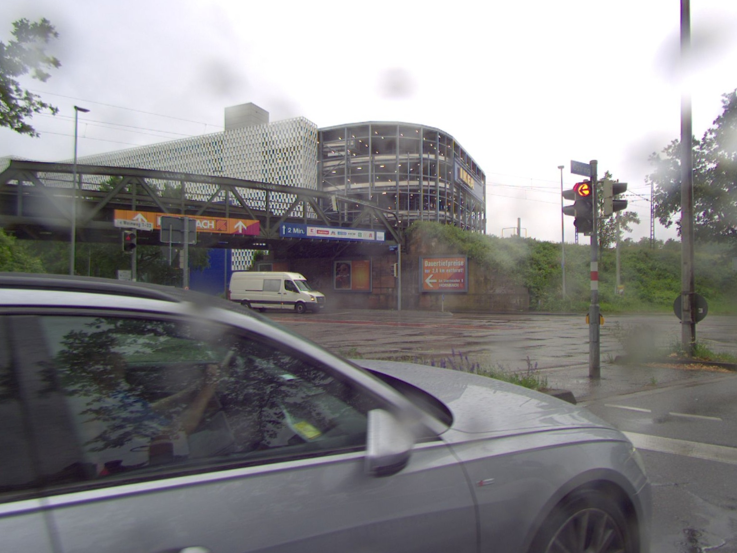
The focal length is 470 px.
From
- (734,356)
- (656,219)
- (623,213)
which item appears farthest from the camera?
(656,219)

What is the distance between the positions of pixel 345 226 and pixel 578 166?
2968 centimetres

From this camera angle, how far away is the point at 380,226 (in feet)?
126

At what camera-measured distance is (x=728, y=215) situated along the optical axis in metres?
48.6

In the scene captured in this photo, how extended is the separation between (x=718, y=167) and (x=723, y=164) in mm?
822

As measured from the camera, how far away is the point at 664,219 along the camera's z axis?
51.8 metres

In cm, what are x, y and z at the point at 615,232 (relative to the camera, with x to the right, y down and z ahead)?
(1960, -332, 3698)

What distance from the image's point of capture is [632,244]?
181 feet

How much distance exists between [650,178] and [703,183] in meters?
7.09

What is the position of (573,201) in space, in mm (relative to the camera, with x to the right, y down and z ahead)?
(3410, -1202, 7748)

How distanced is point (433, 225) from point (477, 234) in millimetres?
4684

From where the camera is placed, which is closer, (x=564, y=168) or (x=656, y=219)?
(x=564, y=168)

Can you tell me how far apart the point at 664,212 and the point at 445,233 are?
30927mm

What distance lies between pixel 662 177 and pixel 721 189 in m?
6.46

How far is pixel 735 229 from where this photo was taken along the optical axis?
49.6 metres

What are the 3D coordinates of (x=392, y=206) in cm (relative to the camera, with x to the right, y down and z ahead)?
(400, -1126, 7873)

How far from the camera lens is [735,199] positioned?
4816cm

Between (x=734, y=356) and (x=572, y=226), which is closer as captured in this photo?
(x=572, y=226)

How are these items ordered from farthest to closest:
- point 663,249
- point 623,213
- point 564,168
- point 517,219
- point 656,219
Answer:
point 663,249 → point 656,219 → point 517,219 → point 623,213 → point 564,168

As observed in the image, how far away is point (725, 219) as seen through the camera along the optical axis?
5278 centimetres

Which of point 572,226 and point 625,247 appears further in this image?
point 625,247

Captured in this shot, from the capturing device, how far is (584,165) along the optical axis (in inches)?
307

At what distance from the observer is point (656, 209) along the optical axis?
52.1 metres
